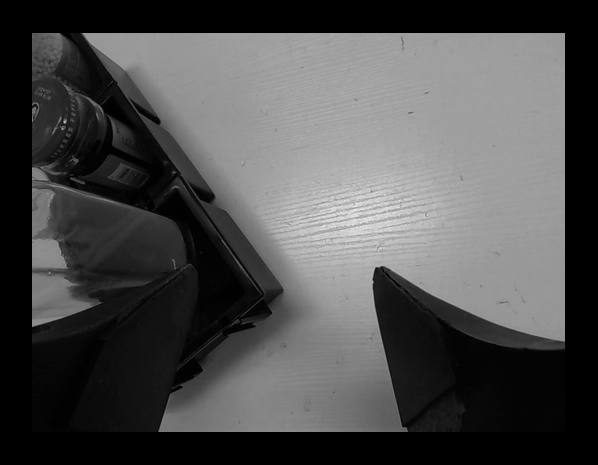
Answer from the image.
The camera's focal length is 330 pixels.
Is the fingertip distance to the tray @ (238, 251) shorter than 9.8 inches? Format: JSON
{"answer": true}
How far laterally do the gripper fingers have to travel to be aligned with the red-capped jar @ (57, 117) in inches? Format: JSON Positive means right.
{"right_in": -6.3}
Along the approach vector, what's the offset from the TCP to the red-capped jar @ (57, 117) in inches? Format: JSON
{"answer_in": 4.7}
